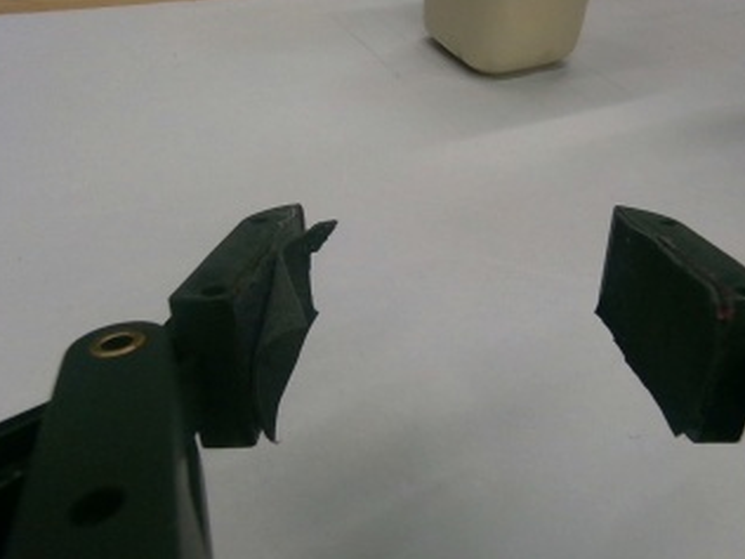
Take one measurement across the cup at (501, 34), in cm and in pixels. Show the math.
Real size ≈ 9.2 cm
Edges: (427, 34), (578, 34)
Apparent size = 578 − 427 = 151 px
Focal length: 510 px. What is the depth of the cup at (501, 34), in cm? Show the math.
Distance from the camera = focal length × real size ÷ apparent size = 510 × 9.2 ÷ 151 = 31.1 cm
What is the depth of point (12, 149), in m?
0.23
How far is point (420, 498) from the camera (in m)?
0.14
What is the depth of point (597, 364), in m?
0.17
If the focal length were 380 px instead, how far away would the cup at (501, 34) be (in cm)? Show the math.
Distance from the camera = focal length × real size ÷ apparent size = 380 × 9.2 ÷ 151 = 23.2 cm
